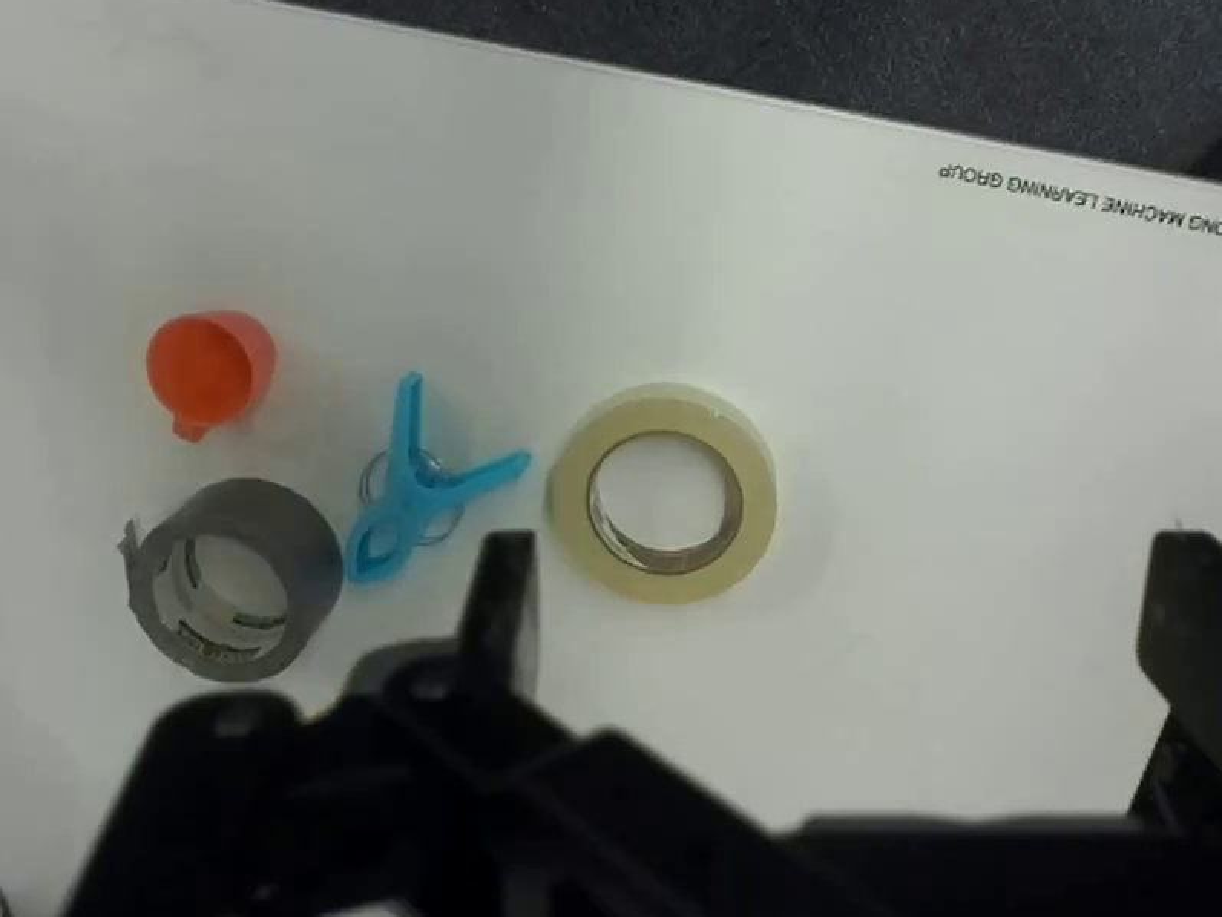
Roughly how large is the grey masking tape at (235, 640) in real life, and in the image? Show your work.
True size ≈ 11.3 cm
Edge pixels: (142, 626), (335, 536)
Size in the image = sqrt((335 - 142)^2 + (626 - 536)^2) = 213 px
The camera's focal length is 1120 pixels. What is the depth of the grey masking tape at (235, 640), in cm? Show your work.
Depth = focal length * true size / size in the image = 1120 * 11.3 / 213 = 59.4 cm
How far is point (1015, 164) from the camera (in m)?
0.537
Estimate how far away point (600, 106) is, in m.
0.546
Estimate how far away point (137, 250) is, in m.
0.591
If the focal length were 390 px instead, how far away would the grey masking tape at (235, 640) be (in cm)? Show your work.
Depth = focal length * true size / size in the image = 390 * 11.3 / 213 = 20.7 cm
